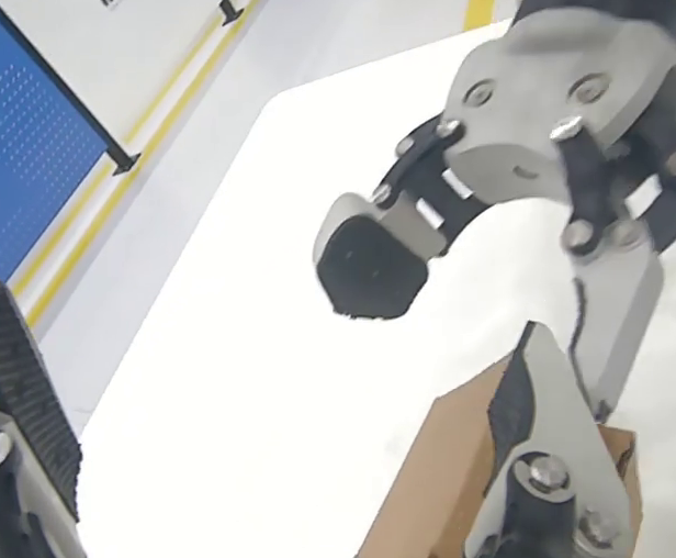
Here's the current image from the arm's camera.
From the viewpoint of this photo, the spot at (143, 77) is 263.9 cm away.
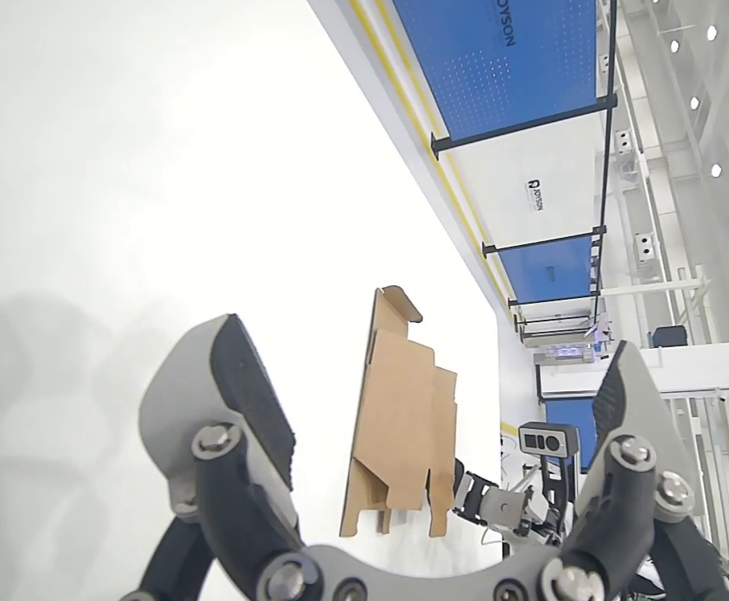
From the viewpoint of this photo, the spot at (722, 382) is 355.9 cm away.
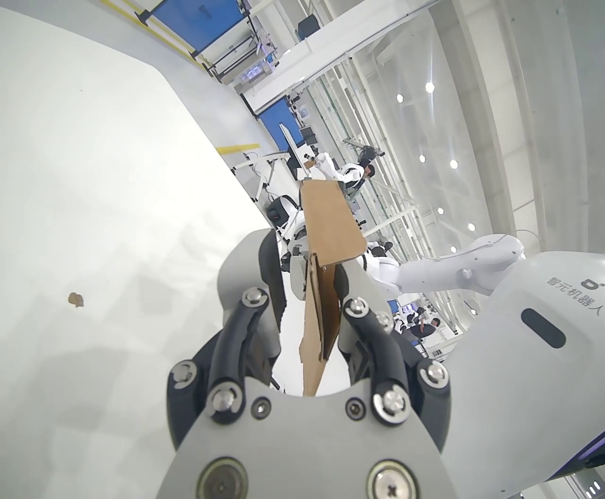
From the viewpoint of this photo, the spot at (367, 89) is 530.7 cm away.
